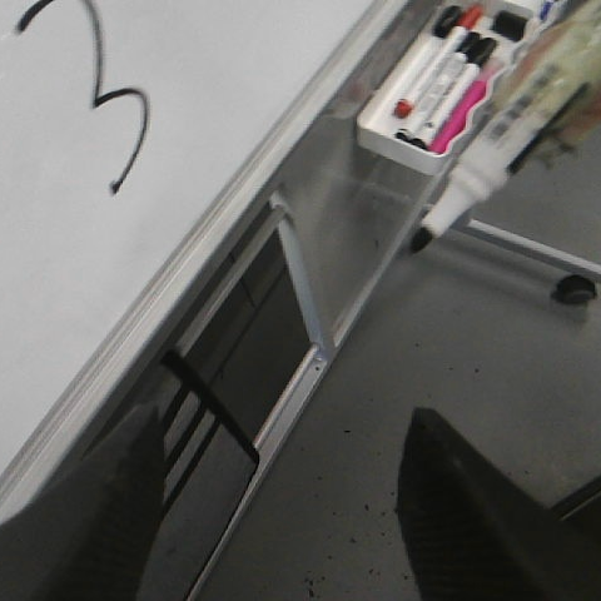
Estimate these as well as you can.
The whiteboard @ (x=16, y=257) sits 19.9 cm from the gripper's fingertips.
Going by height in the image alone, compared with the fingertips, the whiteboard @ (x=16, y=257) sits higher.
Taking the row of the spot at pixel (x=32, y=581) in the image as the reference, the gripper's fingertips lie above it.
